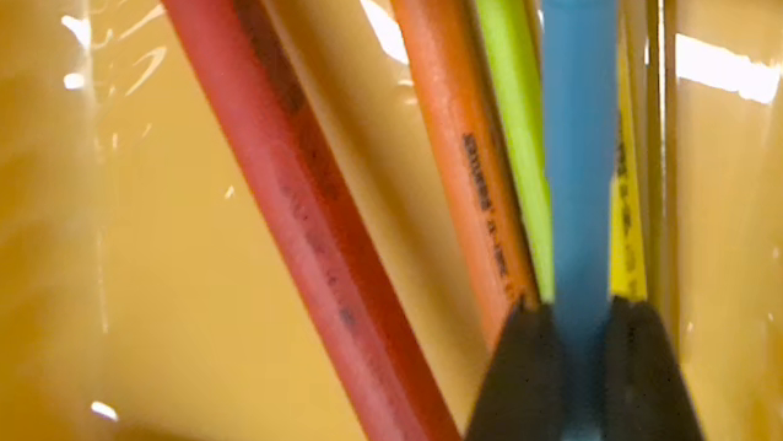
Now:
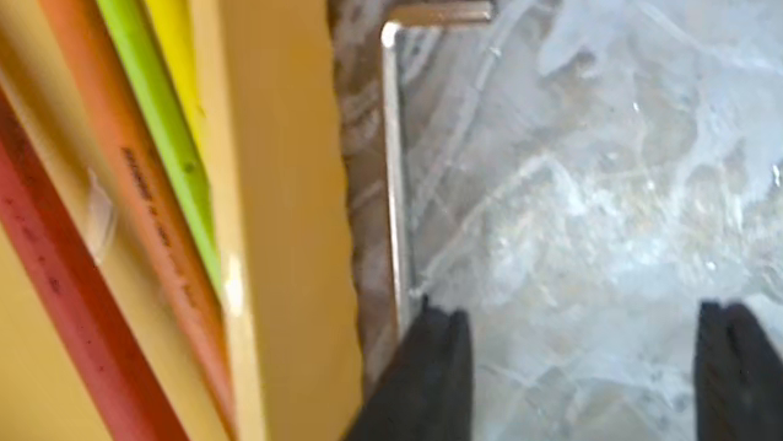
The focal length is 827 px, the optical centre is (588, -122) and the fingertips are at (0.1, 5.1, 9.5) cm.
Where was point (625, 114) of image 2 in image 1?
out of view
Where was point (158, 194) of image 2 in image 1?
[500, 204]
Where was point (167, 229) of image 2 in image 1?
[505, 250]
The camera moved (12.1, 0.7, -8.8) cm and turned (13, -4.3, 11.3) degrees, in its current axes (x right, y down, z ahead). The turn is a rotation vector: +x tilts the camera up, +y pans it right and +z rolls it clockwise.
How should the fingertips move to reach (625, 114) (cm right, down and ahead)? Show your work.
Match in image 1: out of view, so can't triangulate
Depth by eye ≈ 20.4 cm
Right of the camera ≈ 0.9 cm
Down from the camera ≈ 5.4 cm
Offset = (right, down, depth) - fingertips = (0.9, 5.4, 20.4) - (0.1, 5.1, 9.5) = (0.8, 0.3, 10.9) cm
Between the fingers? no
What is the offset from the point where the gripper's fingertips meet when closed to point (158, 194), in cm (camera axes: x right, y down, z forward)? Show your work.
Match in image 1: (500, 204)
Lens distortion: small
With the camera's turn undone = (500, 204) rotated by (-13, 4.3, -11.3) degrees = (649, 451)
Shift in x = 649 - 158 = 491 px
Pixels from centre = 649 - 588 = 61 px
Depth = (focal length · move right - pixels from centre · move ahead) / shift = (827 · 12.1 - 61 · (-8.8)) / 491 = (10006.7 - (-536.8)) / 491 = 10543.5 / 491 = 21.5 cm
Right of the camera ≈ -11.2 cm
Down from the camera ≈ 7.6 cm
Offset = (right, down, depth) - fingertips = (-11.2, 7.6, 21.5) - (0.1, 5.1, 9.5) = (-11.3, 2.5, 12.0) cm
Between the fingers? no
